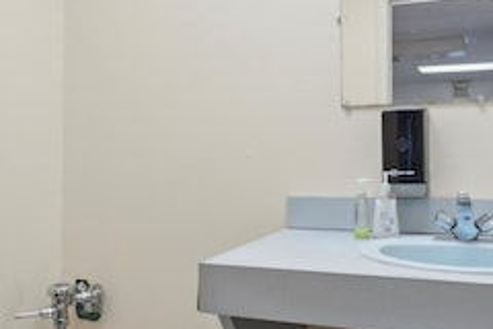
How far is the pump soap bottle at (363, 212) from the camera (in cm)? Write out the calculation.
Edge pixels: (365, 177), (362, 239)
True span ≈ 18.7 cm
Span in the image = √((365 - 362)² + (239 - 177)²) = 62 px
Focal length ≈ 550 px
Distance = focal length · true span / span in the image = 550 · 18.7 / 62 = 165.9 cm
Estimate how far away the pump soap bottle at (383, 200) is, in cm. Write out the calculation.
Edge pixels: (383, 171), (386, 237)
True span ≈ 19.5 cm
Span in the image = √((386 - 383)² + (237 - 171)²) = 66 px
Distance = focal length · true span / span in the image = 550 · 19.5 / 66 = 162.5 cm
